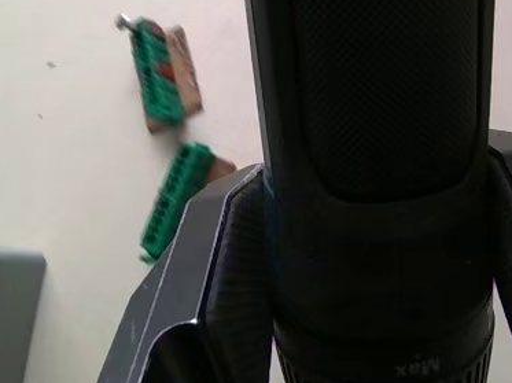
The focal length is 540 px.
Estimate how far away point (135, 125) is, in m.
0.22
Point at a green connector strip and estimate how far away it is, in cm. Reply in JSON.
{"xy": [185, 177], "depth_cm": 19.7}
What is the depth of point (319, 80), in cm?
6.5
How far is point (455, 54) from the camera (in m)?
0.07
